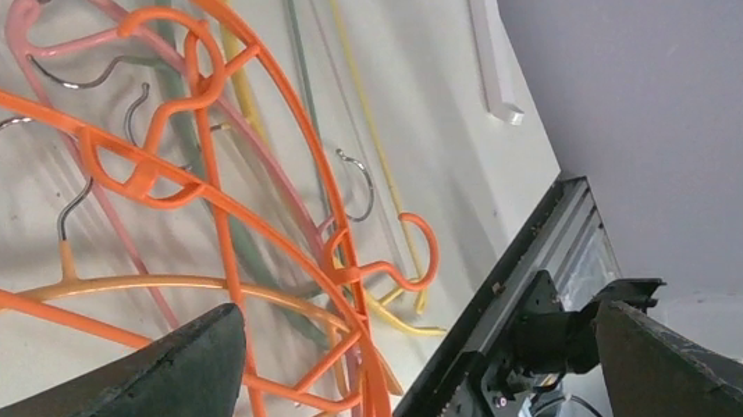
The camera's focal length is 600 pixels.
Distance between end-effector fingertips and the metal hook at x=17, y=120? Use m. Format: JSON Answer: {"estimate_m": 0.253}
